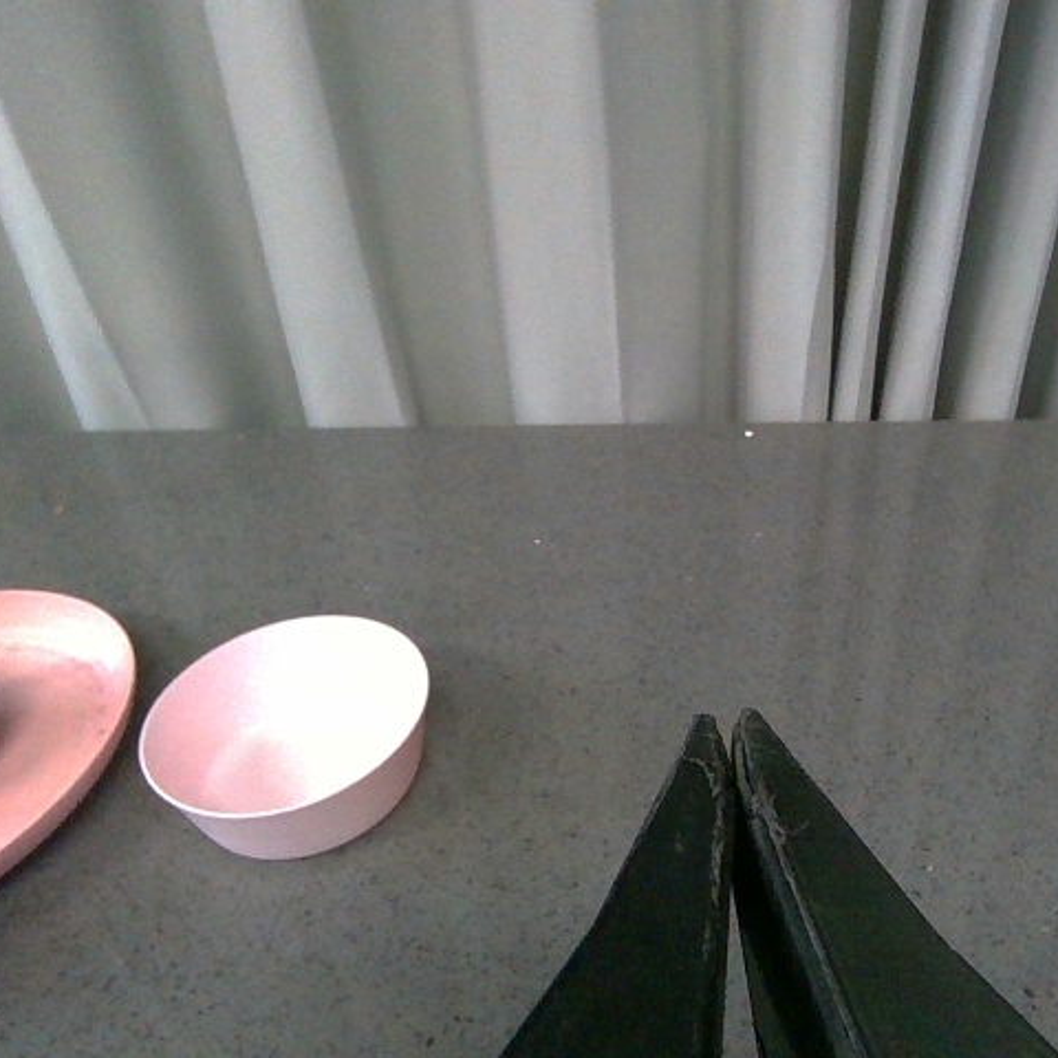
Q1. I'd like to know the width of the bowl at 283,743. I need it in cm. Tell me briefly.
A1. 12.0 cm

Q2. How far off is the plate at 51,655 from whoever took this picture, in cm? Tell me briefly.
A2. About 46.3 cm.

